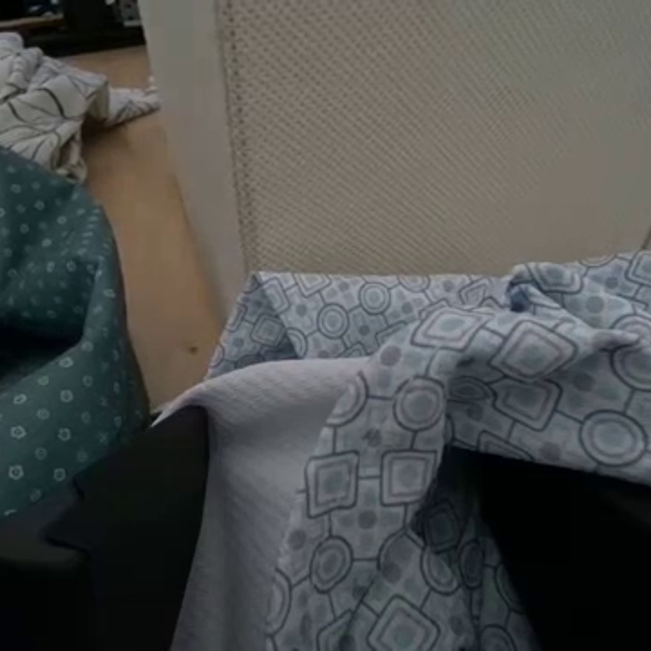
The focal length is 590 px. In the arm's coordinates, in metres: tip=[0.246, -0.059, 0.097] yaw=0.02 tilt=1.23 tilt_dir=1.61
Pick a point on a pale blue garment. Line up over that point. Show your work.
Pale blue garment: pixel (380, 489)
Where the gripper would land: (344, 426)
Offset right in the picture ≈ 0.002 m
Offset up in the picture ≈ -0.028 m
Picture right, in the arm's axes = (cos(yaw), sin(yaw)) = (cos(0.02), sin(0.02)) = (1.000, 0.020)
Picture up, in the arm's axes = (-sin(yaw), cos(yaw)) = (-0.020, 1.000)
Move = offset right * picture right + offset up * picture up = 0.002 * (1.000, 0.020) + (-0.028) * (-0.020, 1.000) = (0.003, -0.028) m
Target = tip + move = (0.246, -0.059) + (0.003, -0.028) = (0.249, -0.087) m
Length of the move = sqrt(0.003^2 + (-0.028)^2) = 0.028 m
Lined up to begin with (within 0.02 m)? 0.028 >= 0.02, so no
